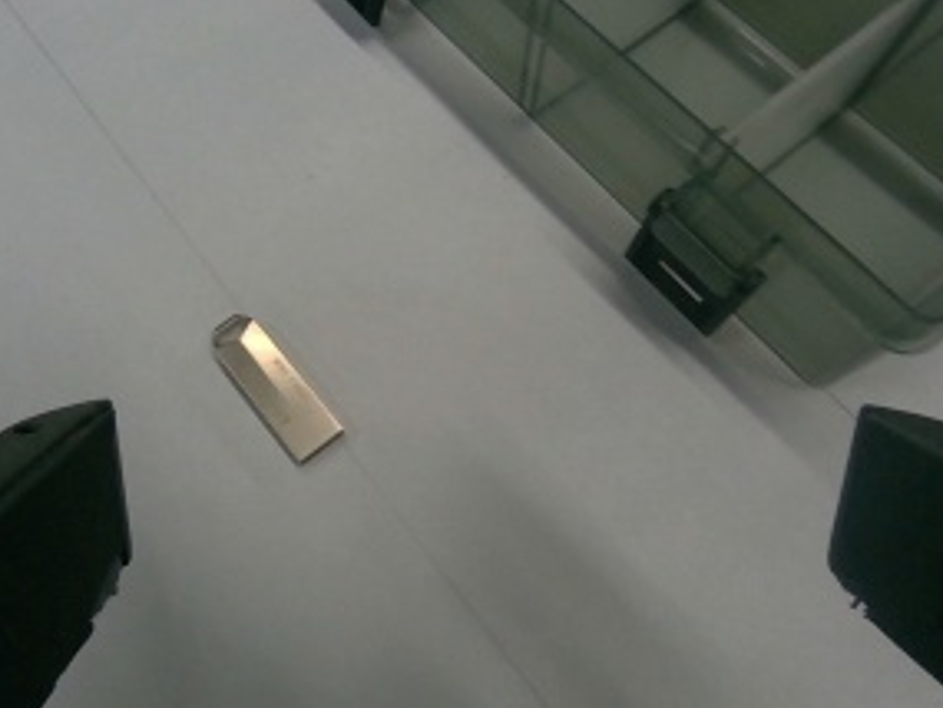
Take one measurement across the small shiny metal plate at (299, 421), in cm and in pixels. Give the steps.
True span ≈ 1.3 cm
Opposite edges: (251, 402), (296, 367)
Span in pixels = sqrt((296 - 251)^2 + (402 - 367)^2) = 57 px
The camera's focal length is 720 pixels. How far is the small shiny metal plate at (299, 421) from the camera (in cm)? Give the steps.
Depth = focal length * true span / span in pixels = 720 * 1.3 / 57 = 16.4 cm
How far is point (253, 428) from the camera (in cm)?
16.4
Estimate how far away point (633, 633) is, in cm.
14.7
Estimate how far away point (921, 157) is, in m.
0.173
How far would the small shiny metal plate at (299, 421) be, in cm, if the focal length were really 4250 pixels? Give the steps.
Depth = focal length * true span / span in pixels = 4250 * 1.3 / 57 = 96.9 cm
